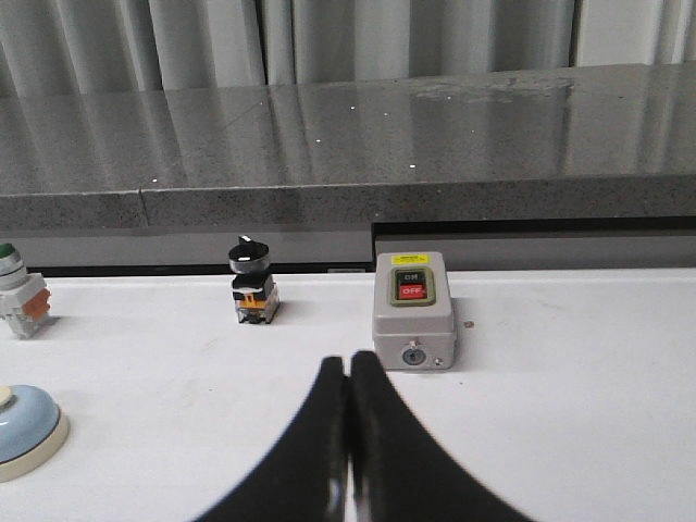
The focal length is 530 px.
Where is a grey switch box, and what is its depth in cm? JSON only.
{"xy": [414, 336], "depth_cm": 37.8}
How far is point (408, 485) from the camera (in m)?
0.067
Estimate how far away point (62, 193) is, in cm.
53.0
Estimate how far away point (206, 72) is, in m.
1.122
